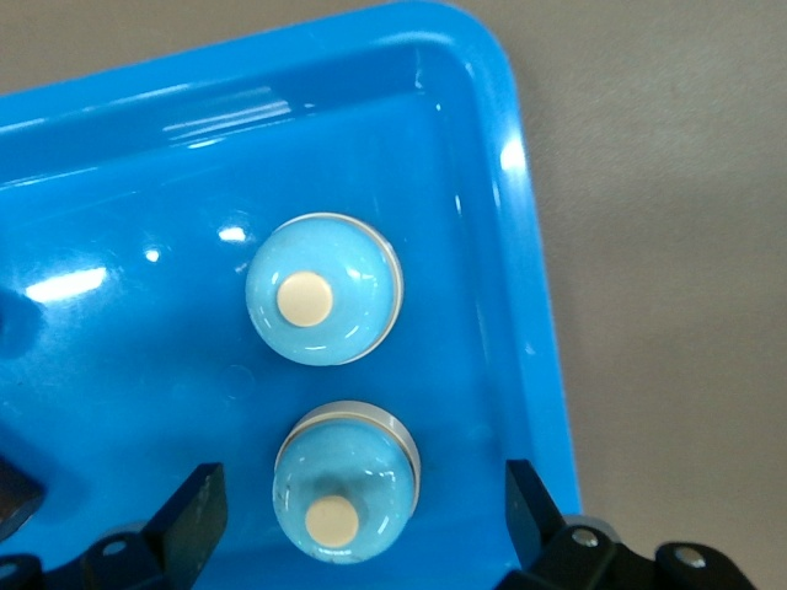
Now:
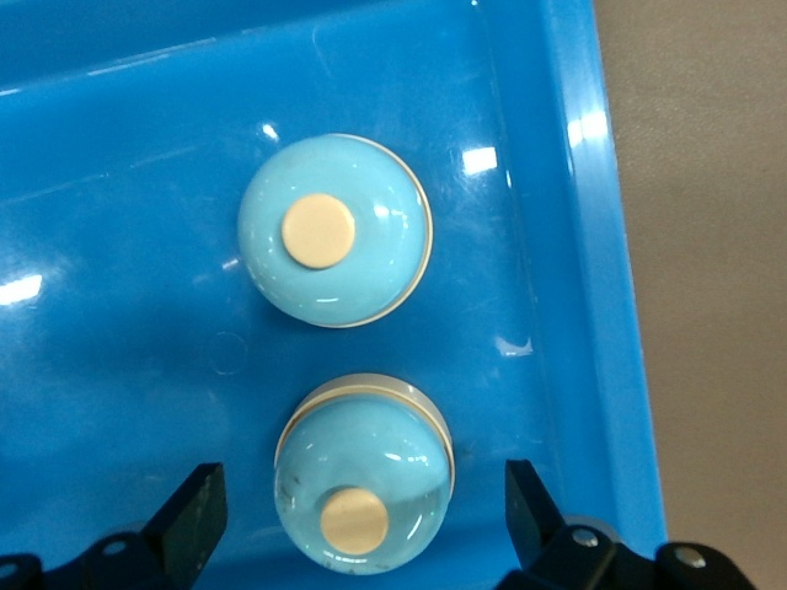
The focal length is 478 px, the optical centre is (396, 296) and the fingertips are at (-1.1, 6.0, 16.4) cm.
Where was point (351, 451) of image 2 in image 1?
[333, 465]
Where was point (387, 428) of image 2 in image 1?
[363, 447]
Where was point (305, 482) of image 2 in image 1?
[295, 489]
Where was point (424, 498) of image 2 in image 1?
[390, 503]
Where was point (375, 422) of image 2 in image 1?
[353, 442]
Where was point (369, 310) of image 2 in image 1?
[351, 353]
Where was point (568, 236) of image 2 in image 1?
[503, 282]
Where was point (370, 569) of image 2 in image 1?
[346, 560]
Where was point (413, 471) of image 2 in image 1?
[382, 482]
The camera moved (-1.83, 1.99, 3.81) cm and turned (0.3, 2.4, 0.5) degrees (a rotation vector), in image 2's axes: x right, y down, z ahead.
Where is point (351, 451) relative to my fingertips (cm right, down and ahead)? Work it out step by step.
Match in image 1: (333, 465)
Lens distortion: small
Without the rotation = (333, 465) rotated by (-0.3, -2.4, -0.5) degrees = (314, 470)
Parallax in x = 314 - 351 = -37 px
Pixels from centre = 314 - 396 = -82 px
Depth = (focal length × move right - pixels from centre × move ahead) / parallax = (478 × (-1.83) - (-82) × 3.81) / (-37) = (-874.74 - (-312.42)) / (-37) = -562.32 / (-37) = 15.2 cm
Right of the camera = (x - centre x) × depth / focal length = (351 - 396) × 15.2 / 478 = -1.4 cm
Down from the camera = (y - centre y) × depth / focal length = (451 - 296) × 15.2 / 478 = 4.9 cm
Offset = (right, down, depth) - fingertips = (-1.4, 4.9, 15.2) - (-1.1, 6.0, 16.4) = (-0.3, -1.1, -1.2) cm
Between the fingers? maybe
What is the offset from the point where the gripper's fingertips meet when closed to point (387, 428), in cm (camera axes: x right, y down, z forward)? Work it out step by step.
Match in image 1: (363, 447)
Lens distortion: small
Without the rotation = (363, 447) rotated by (-0.3, -2.4, -0.5) degrees = (344, 451)
Parallax in x = 344 - 387 = -43 px
Pixels from centre = 344 - 396 = -52 px
Depth = (focal length × move right - pixels from centre × move ahead) / parallax = (478 × (-1.83) - (-52) × 3.81) / (-43) = (-874.74 - (-198.12)) / (-43) = -676.62 / (-43) = 15.7 cm
Right of the camera = (x - centre x) × depth / focal length = (387 - 396) × 15.7 / 478 = -0.3 cm
Down from the camera = (y - centre y) × depth / focal length = (428 - 296) × 15.7 / 478 = 4.3 cm
Offset = (right, down, depth) - fingertips = (-0.3, 4.3, 15.7) - (-1.1, 6.0, 16.4) = (0.8, -1.7, -0.7) cm
Between the fingers? maybe
